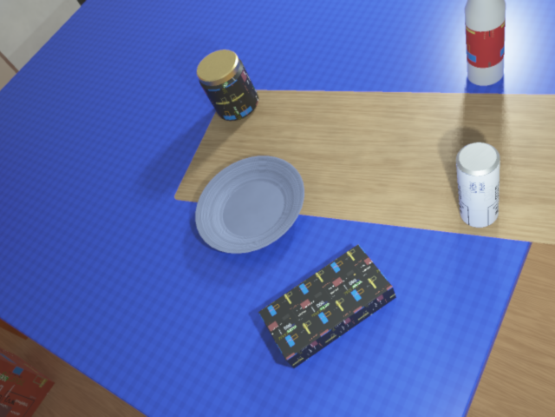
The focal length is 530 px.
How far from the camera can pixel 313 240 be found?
83.1cm

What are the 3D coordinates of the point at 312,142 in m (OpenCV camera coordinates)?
(0.063, -0.119, 0.945)

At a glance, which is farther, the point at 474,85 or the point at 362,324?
the point at 474,85

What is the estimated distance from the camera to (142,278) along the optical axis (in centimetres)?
90.0

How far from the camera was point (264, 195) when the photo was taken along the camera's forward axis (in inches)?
35.78

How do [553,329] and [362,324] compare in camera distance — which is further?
[553,329]

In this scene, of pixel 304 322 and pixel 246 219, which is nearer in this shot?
pixel 304 322

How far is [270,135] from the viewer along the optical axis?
3.245ft

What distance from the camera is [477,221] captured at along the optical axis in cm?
73.6

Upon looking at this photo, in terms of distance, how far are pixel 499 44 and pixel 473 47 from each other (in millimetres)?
40

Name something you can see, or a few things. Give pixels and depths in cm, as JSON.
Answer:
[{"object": "plate", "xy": [250, 204], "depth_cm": 90.7}, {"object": "jar", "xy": [227, 85], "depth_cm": 96.3}, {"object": "can", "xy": [478, 183], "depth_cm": 66.2}, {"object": "box", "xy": [327, 306], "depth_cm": 72.0}]

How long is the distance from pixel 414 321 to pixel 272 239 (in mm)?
251

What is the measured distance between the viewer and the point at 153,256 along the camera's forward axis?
0.918 meters

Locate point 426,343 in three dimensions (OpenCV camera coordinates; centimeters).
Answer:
(19.5, 17.7, 68.7)

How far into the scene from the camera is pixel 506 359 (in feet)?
4.782

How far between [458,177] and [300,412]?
1.216ft

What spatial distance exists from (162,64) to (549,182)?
2.827 feet

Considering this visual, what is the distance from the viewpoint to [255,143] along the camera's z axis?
3.245ft
